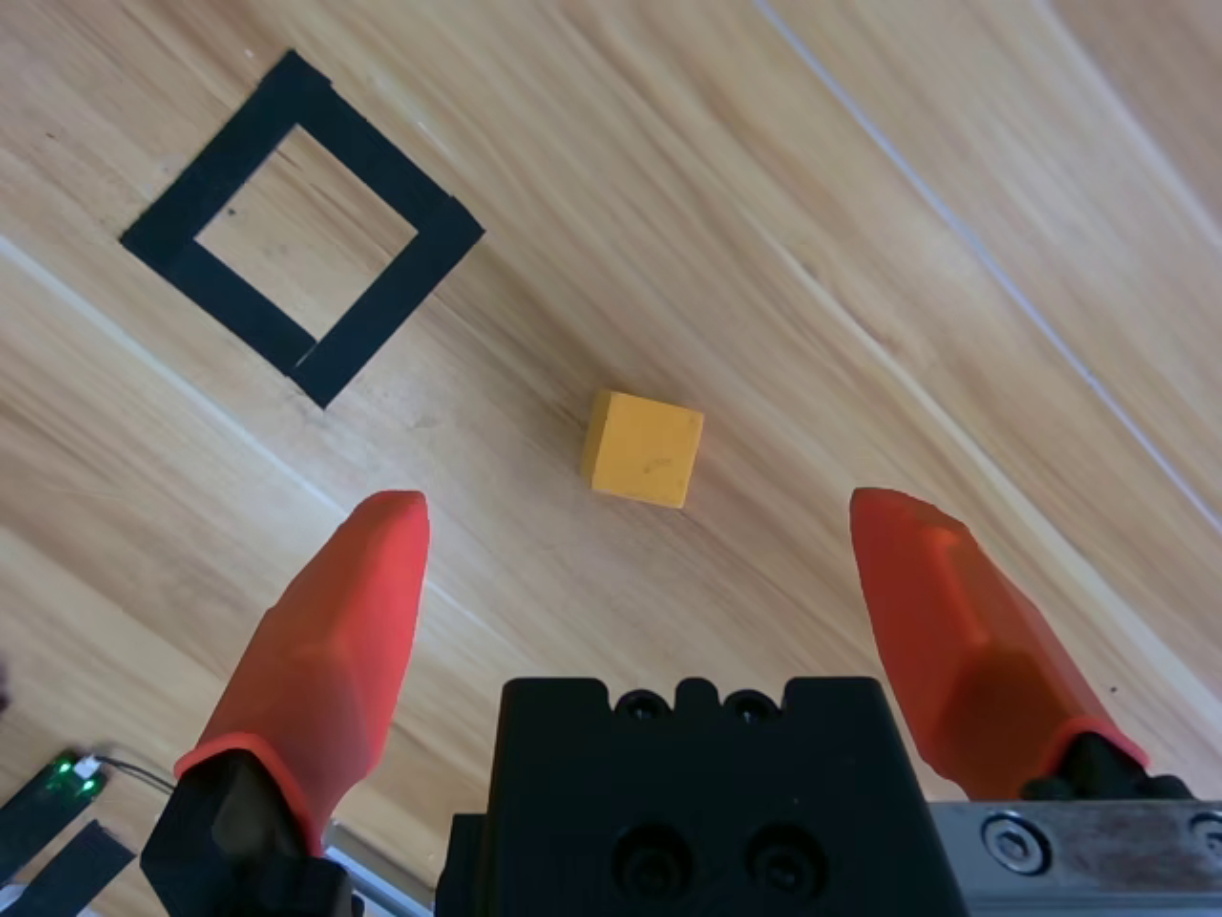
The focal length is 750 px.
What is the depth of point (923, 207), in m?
0.347
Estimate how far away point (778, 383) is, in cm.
34.7
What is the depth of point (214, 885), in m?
0.074
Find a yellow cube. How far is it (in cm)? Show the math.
Pixel: (642, 440)
Endpoints: (629, 498), (652, 401)
Size in the image = sqrt((652 - 629)^2 + (498 - 401)^2) = 100 px
Real size: about 4.0 cm
Depth = focal length * real size / size in the image = 750 * 4.0 / 100 = 30.0 cm
